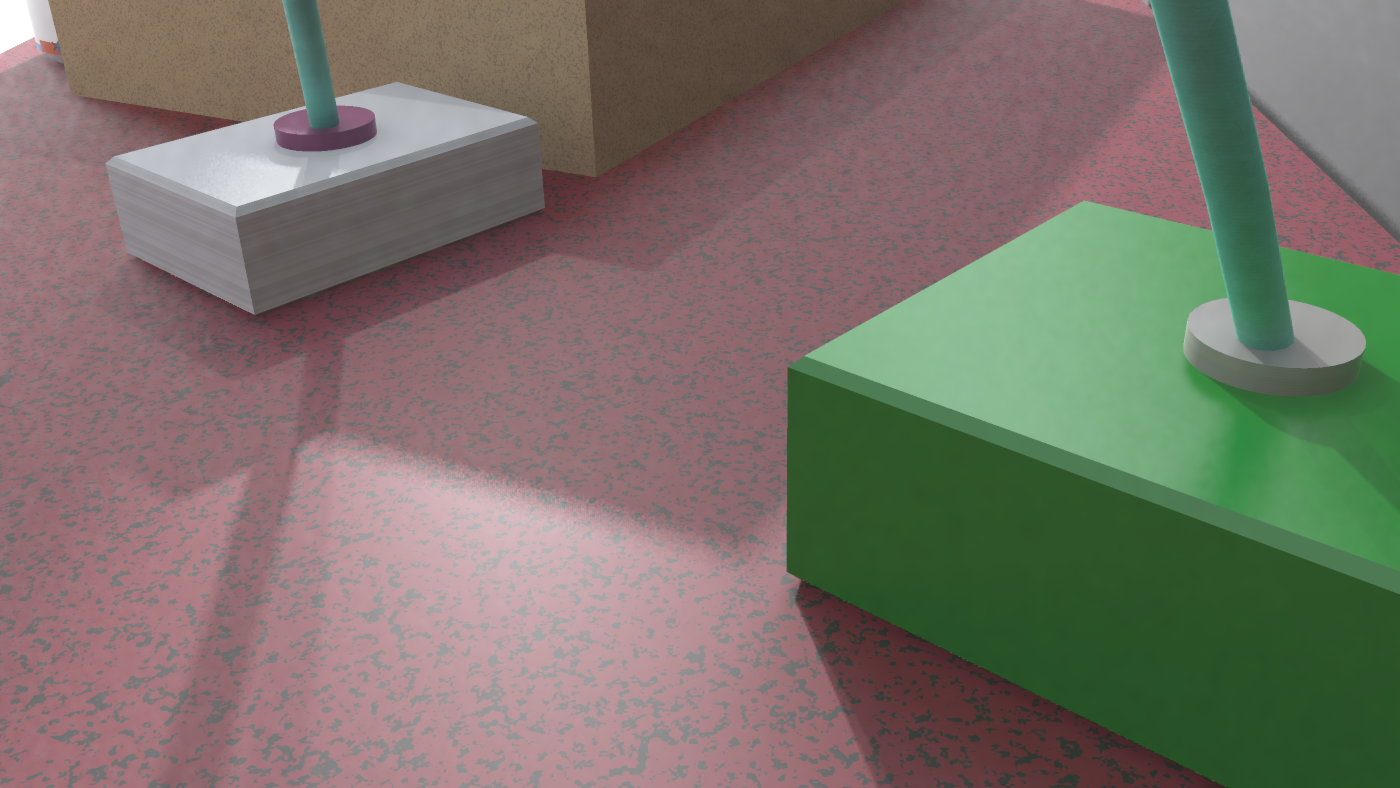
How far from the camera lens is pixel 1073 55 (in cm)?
58.5

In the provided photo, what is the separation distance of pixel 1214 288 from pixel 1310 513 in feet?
0.252

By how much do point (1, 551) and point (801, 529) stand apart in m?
0.159

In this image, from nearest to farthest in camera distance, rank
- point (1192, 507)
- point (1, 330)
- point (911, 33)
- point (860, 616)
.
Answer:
point (1192, 507), point (860, 616), point (1, 330), point (911, 33)

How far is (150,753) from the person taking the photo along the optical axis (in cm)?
21.6

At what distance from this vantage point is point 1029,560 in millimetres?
211

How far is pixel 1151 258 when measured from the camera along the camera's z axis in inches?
10.43

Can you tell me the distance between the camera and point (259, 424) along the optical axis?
0.312 m

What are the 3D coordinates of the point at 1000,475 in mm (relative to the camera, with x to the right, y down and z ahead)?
(46, 13, 209)

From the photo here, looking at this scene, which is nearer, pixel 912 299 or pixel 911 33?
pixel 912 299

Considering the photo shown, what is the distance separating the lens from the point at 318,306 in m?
0.370

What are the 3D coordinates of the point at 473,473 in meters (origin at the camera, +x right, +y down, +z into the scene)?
(-0.049, 0.017, 0.290)

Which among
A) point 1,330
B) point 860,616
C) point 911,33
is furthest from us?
point 911,33

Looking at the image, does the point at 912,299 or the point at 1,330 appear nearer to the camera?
the point at 912,299

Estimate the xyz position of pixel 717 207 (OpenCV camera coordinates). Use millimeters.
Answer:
(6, -59, 430)

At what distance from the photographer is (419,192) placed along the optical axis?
38.9cm

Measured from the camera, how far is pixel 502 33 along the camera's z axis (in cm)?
45.2

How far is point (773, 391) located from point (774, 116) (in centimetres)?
22.3

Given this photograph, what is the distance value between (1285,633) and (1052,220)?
0.121 metres

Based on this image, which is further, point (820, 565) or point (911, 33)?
point (911, 33)

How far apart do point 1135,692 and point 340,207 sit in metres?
0.252

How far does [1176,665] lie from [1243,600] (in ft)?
0.056

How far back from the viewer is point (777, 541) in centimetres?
26.5
